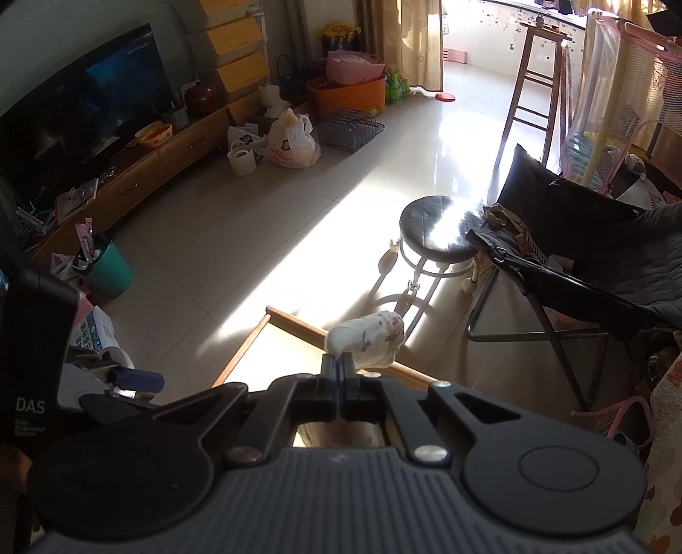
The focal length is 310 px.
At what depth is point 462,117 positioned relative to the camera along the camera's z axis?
2.085 metres

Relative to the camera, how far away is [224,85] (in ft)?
5.575

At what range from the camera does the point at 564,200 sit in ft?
2.689

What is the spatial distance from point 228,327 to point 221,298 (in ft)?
0.482

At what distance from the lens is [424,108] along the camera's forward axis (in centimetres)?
219.9

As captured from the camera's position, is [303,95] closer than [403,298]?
No

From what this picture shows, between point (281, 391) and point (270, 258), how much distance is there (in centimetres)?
130.8

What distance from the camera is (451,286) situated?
46.24 inches

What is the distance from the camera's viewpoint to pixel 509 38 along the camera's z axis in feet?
8.370

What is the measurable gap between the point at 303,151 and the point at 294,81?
0.867 m

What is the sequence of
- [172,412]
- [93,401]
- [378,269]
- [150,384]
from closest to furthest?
[172,412] → [93,401] → [150,384] → [378,269]

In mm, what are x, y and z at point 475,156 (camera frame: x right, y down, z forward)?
(862, -802, 1736)

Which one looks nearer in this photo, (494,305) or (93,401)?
(93,401)

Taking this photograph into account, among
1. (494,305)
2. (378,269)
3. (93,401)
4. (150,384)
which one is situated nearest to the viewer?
(93,401)

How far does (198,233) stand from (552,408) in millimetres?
1735

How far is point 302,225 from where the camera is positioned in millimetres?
1459

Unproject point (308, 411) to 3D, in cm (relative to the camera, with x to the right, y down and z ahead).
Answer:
(-0.8, 3.7, 8.6)

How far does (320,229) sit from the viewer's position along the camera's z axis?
143.1 centimetres

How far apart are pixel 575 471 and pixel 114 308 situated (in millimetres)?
1688

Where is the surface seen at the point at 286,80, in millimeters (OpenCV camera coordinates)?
(-393, -1584, 2072)

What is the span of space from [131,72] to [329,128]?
4.607ft

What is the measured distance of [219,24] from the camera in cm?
138.4
